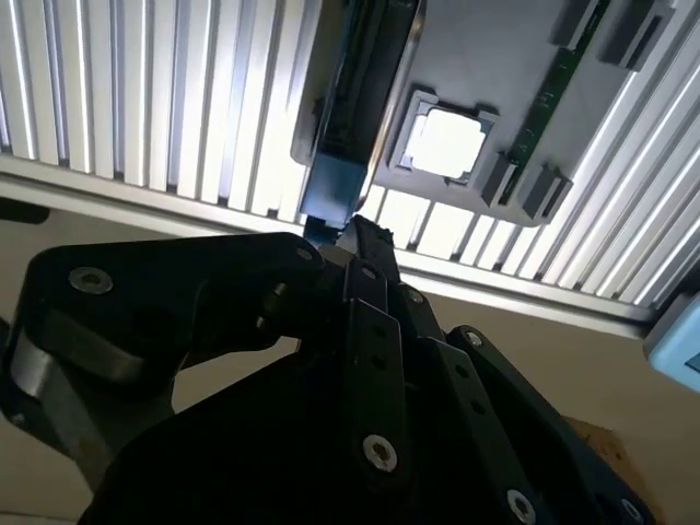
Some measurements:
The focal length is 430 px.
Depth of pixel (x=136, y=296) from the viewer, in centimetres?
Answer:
7.2 cm
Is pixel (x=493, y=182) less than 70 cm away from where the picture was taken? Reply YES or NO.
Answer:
YES
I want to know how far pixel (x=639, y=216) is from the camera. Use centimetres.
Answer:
35.0 cm
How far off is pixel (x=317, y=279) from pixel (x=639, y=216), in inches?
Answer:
13.7 in
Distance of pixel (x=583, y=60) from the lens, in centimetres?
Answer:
25.6 cm
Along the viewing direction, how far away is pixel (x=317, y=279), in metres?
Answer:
0.105 m
